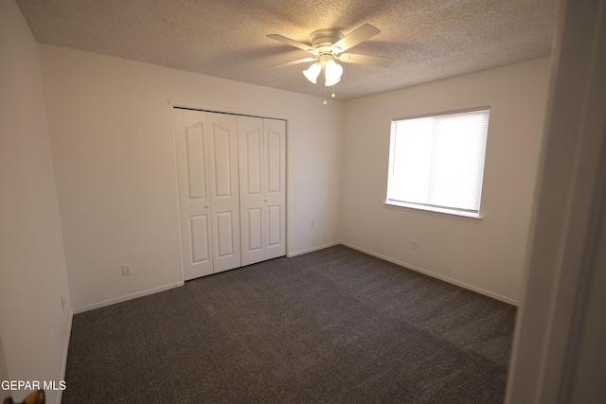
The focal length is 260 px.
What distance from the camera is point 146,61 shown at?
267 centimetres

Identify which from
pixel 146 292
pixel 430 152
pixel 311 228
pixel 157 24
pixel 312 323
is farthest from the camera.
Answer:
pixel 311 228

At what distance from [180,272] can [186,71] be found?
2.35 m

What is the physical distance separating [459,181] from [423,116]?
956 millimetres

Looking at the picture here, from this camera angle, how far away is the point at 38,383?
1.25m

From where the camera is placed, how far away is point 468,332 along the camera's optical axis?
2.37 metres

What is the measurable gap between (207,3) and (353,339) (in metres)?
2.78

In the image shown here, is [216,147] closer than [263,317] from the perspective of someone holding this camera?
No

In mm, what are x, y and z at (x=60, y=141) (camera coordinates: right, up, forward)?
(-2216, 553, 2359)

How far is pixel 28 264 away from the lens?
4.40 feet

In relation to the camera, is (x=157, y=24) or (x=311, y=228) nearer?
(x=157, y=24)

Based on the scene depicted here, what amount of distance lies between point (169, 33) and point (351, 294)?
307cm

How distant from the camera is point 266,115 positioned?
11.8 ft

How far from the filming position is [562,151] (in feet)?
1.15

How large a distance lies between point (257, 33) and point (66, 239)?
2568mm

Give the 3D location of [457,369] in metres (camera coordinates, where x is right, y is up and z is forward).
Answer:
(1.17, -1.26, 1.95)

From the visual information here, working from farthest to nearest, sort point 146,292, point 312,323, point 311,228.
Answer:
point 311,228, point 146,292, point 312,323

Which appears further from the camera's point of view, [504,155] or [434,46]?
[504,155]

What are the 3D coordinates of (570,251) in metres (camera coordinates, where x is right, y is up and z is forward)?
(0.36, -0.07, 0.35)

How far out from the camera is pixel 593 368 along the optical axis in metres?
0.35

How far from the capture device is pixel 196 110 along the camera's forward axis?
3.08m

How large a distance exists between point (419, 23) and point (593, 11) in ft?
6.38

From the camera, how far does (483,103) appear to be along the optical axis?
2852mm
